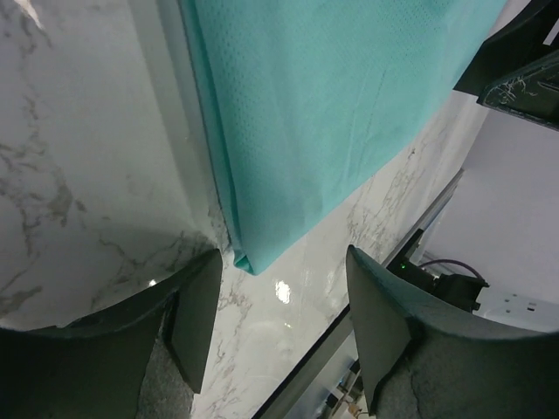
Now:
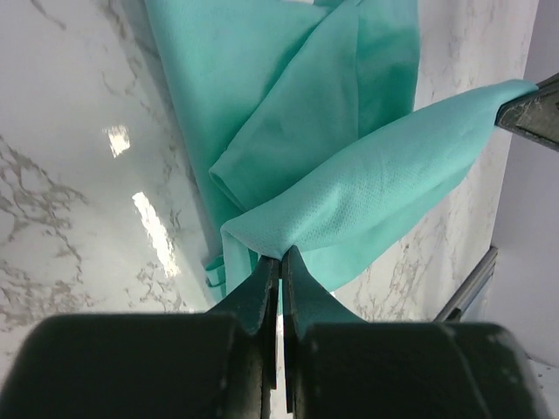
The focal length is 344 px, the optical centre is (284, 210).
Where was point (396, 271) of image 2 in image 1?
[394, 182]
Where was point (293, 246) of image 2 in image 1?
moved
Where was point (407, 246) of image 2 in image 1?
[413, 151]
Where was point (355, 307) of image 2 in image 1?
[347, 224]
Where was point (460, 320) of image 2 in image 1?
[420, 241]
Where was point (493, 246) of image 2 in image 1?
[461, 169]
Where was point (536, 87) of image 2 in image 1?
moved
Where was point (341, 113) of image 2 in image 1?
out of view
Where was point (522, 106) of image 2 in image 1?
moved
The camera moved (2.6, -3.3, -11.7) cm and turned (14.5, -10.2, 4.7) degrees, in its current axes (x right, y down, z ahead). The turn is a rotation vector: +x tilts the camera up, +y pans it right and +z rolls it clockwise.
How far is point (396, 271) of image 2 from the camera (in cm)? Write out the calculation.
Match in image 1: (394, 182)
Lens distortion: small
Without the rotation = (394, 182) rotated by (-14.5, 10.2, -4.7) degrees = (469, 259)
Disparity in x = 469 - 396 = 73 px
Pixels from centre = 469 - 284 = 185 px
Depth = (focal length * move right - pixels from centre * move ahead) / disparity = (344 * 2.6 - 185 * (-11.7)) / 73 = (894.4 - (-2164.5)) / 73 = 3058.9 / 73 = 41.9 cm
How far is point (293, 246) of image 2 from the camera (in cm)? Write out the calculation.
Match in image 1: it moved, so can't triangulate
Depth: about 14.1 cm
